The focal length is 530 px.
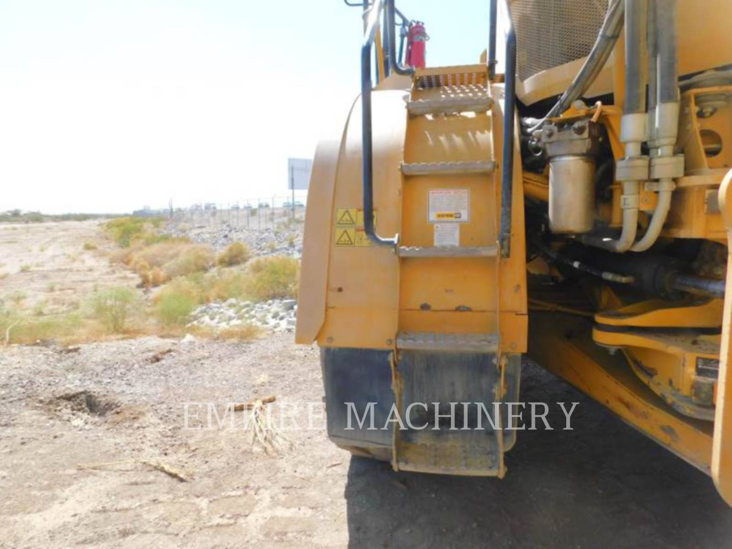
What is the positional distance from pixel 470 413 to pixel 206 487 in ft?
6.07

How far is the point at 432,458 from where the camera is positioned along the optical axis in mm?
2252

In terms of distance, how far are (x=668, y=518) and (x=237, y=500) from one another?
91.0 inches

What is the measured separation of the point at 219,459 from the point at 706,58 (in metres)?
3.47

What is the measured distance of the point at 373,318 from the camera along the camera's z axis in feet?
7.41

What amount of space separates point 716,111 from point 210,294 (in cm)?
1207

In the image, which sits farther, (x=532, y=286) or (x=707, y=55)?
(x=532, y=286)

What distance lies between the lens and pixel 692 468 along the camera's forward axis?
3129 millimetres

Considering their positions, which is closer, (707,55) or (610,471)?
(707,55)

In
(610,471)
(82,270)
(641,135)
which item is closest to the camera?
(641,135)

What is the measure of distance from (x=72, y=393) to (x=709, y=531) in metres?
4.79

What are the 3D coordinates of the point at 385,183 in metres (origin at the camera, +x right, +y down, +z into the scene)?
(0.08, -0.40, 2.30)

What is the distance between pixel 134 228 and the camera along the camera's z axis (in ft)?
142

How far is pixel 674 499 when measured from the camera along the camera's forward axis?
2.84 m

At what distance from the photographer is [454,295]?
2.22 metres

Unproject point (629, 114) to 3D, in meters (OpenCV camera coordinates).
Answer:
(0.97, -0.59, 1.93)

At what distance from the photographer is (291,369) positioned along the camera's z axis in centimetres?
544

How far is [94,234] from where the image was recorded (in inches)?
1902

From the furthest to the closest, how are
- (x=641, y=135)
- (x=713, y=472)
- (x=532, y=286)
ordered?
(x=532, y=286) > (x=641, y=135) > (x=713, y=472)

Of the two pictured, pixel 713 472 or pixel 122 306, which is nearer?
pixel 713 472

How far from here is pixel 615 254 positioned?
2830 millimetres

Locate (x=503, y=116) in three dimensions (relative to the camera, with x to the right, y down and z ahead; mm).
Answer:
(596, -686, 2285)

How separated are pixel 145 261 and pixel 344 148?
22962 mm
